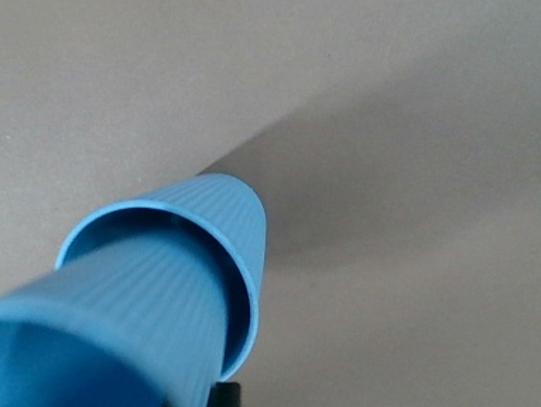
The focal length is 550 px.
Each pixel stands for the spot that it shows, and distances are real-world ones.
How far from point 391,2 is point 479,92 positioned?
2.42 inches

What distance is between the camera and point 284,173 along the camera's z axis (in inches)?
11.73

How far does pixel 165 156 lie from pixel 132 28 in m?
0.07

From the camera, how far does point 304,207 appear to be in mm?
302

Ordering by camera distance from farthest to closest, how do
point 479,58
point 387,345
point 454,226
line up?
1. point 387,345
2. point 454,226
3. point 479,58

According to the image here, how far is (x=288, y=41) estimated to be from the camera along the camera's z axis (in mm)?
280

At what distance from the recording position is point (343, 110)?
0.28 meters

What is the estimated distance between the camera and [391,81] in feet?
0.91

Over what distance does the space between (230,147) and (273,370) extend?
0.455ft

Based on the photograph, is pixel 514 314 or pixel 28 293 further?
pixel 514 314

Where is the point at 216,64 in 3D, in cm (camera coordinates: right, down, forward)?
(-2.8, -7.3, 28.7)

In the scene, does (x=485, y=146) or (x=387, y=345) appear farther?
(x=387, y=345)

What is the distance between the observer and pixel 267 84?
0.29 meters

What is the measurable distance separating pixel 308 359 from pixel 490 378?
10.3 centimetres

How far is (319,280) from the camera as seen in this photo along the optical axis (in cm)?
31.2

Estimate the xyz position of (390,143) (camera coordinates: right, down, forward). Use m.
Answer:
(0.062, -0.031, 0.286)

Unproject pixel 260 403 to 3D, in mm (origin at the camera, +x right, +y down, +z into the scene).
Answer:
(-6, 125, 340)

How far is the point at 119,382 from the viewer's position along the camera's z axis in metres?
0.20

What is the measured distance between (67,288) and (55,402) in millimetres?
56

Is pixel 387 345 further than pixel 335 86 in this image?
Yes

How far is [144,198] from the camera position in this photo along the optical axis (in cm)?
22.0

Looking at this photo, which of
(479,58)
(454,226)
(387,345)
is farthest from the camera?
(387,345)

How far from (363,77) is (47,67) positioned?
0.17 metres
